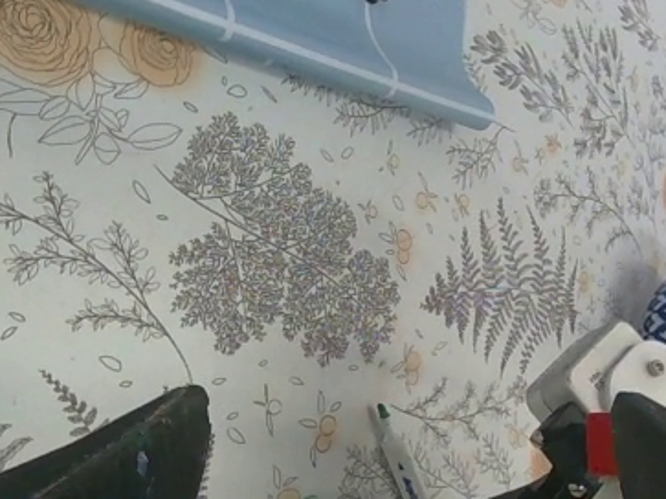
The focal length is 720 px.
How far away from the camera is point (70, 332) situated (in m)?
0.24

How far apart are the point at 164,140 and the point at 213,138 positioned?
0.02 metres

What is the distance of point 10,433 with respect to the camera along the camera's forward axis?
226 mm

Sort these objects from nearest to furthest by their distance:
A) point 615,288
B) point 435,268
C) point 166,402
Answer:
point 166,402
point 435,268
point 615,288

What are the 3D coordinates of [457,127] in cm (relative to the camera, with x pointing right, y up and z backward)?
(6.5, 6.3, -37.6)

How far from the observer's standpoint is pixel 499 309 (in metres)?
0.40

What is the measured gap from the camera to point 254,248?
28.9 centimetres

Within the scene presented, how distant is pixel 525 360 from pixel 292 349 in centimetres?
17.9

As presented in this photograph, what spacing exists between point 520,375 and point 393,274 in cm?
12.7

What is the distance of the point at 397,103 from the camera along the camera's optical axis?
0.35m

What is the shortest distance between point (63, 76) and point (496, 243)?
0.24 meters

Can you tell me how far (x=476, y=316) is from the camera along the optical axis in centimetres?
38.7

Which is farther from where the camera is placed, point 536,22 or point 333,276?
point 536,22

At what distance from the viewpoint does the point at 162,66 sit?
0.27 m

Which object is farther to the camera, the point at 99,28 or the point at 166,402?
the point at 99,28

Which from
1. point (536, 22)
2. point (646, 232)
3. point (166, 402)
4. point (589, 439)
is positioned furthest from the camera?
point (646, 232)

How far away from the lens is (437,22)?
0.36m

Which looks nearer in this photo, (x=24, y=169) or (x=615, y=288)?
(x=24, y=169)

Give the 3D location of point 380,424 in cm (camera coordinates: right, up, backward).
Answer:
(2.3, -8.3, -33.5)

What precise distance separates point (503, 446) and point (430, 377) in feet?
0.27

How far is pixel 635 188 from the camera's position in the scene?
520 mm

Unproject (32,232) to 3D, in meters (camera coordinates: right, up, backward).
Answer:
(-0.092, 0.005, -0.233)

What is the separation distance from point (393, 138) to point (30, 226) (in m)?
0.17
